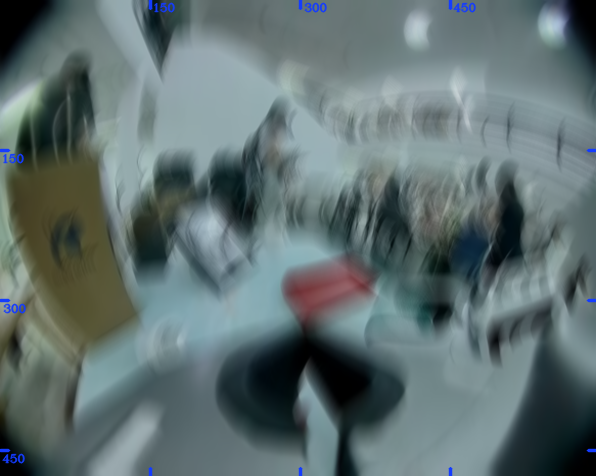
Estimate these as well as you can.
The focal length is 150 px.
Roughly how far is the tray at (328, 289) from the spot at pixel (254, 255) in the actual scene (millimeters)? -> 206 mm
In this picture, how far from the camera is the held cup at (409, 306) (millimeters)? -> 172 mm
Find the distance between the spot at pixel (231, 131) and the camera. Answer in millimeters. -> 2295 mm
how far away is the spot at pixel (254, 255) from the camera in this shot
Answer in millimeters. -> 391 mm
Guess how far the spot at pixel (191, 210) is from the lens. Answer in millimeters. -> 325 mm
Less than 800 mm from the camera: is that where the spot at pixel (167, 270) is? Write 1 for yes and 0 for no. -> 1
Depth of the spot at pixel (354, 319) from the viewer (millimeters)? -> 245 mm
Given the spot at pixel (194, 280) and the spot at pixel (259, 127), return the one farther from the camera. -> the spot at pixel (259, 127)
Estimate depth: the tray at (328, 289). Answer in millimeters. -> 315 mm
